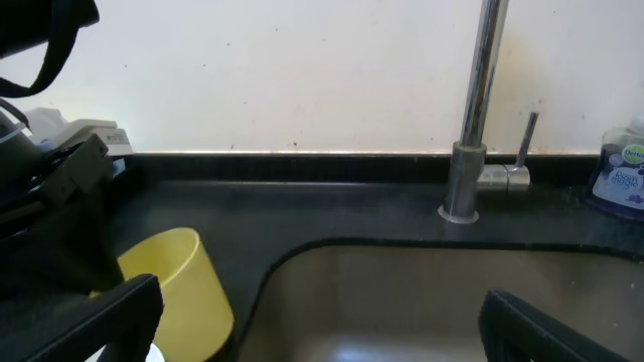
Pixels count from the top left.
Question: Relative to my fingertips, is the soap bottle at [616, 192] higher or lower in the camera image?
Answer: higher

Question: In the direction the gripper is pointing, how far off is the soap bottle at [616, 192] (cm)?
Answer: 24.3 centimeters

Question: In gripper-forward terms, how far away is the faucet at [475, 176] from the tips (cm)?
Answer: 23.2 centimeters

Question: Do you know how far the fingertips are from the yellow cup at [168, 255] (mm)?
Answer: 188 millimeters

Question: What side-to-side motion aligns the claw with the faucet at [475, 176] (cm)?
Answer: 14.5 centimeters right

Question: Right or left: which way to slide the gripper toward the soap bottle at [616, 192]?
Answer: right

